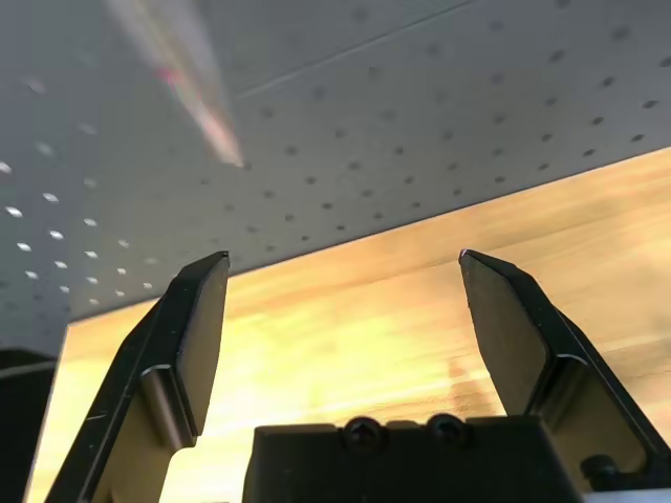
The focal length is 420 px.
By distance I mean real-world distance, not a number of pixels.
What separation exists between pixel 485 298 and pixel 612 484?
57mm

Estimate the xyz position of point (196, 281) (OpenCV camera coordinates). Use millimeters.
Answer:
(-35, 7, 104)

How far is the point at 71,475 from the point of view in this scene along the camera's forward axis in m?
0.061

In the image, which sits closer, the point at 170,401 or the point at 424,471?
the point at 424,471

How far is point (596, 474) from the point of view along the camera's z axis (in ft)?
0.208

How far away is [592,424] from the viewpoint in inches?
3.03

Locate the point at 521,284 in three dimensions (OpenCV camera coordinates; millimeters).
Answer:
(46, 7, 100)

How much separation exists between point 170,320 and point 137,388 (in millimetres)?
19

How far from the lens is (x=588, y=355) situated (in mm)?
80

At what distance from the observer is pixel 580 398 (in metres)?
0.081

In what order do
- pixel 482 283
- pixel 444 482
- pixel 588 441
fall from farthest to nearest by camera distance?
pixel 482 283
pixel 588 441
pixel 444 482

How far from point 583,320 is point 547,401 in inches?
5.74

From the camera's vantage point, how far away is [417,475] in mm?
55

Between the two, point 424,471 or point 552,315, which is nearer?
point 424,471

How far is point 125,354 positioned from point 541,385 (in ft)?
0.280

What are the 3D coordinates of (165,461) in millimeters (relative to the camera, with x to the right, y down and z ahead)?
(-35, 43, 85)

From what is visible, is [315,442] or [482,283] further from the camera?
[482,283]

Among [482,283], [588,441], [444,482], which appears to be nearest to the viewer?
[444,482]

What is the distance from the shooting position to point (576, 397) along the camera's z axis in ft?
0.268

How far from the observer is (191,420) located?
0.088m

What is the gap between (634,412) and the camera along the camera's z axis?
0.070 meters

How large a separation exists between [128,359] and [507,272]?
9.0cm

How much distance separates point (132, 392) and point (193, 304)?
2.7 cm
